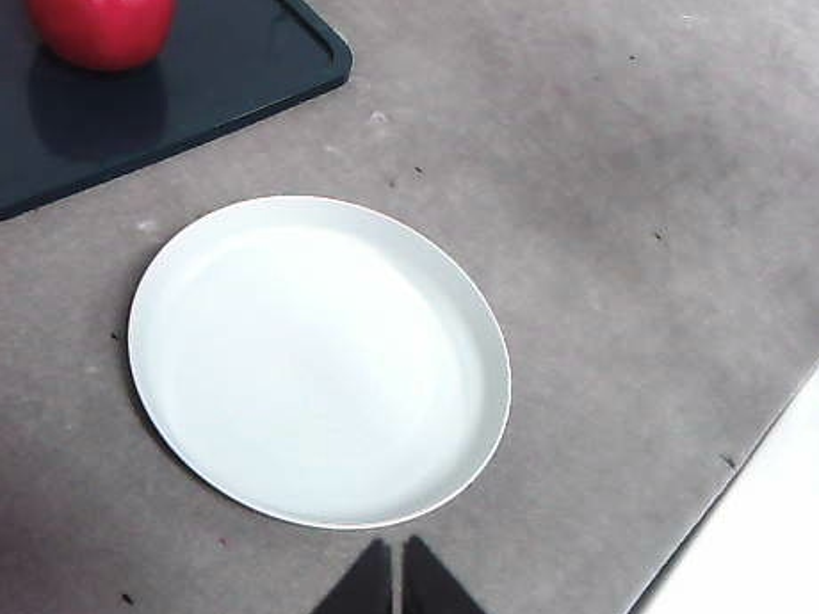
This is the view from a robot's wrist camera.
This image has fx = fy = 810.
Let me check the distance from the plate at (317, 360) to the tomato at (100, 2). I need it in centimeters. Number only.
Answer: 21.5
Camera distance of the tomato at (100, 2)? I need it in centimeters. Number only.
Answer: 41.5
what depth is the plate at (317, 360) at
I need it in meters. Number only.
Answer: 0.402
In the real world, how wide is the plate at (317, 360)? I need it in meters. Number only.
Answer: 0.189
